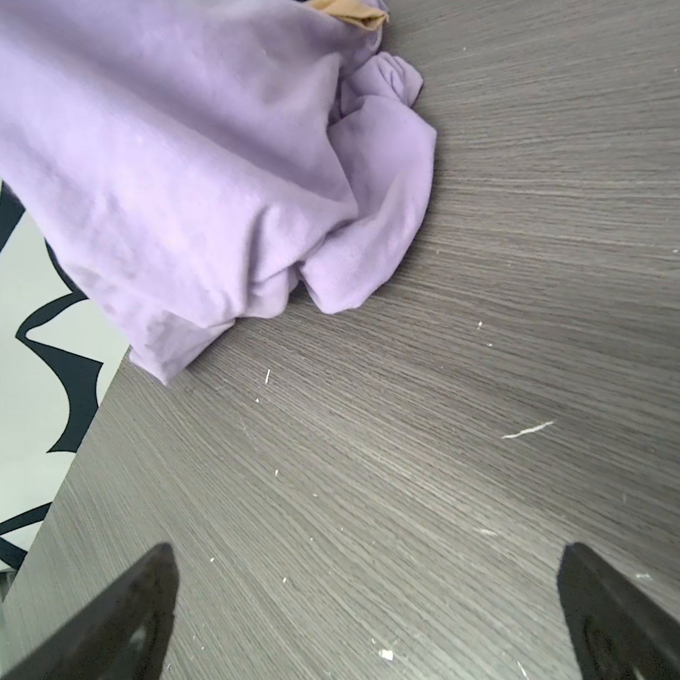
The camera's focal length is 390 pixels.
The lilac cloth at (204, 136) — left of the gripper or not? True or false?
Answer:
True
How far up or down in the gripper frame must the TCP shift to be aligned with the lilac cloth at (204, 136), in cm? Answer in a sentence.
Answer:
The up/down move of the end effector in its own frame that lines it up with the lilac cloth at (204, 136) is 8.3 centimeters up.
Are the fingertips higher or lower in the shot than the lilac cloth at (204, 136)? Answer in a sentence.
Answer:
In the shot, the fingertips appear lower than the lilac cloth at (204, 136).
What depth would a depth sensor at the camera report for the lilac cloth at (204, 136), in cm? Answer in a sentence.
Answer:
Seen from the camera, the lilac cloth at (204, 136) lies at a depth of 20.7 centimeters.
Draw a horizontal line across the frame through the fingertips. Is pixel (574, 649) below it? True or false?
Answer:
True.
